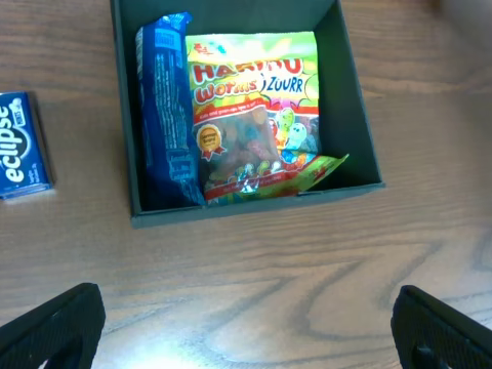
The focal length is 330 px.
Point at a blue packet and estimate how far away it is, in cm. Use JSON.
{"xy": [166, 103], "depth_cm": 27.0}
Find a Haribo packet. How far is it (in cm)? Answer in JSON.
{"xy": [253, 113], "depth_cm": 31.5}
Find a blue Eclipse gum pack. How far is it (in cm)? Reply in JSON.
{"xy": [11, 146], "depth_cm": 24.9}
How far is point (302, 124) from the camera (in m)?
0.336
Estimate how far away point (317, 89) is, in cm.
34.0
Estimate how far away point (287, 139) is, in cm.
33.0
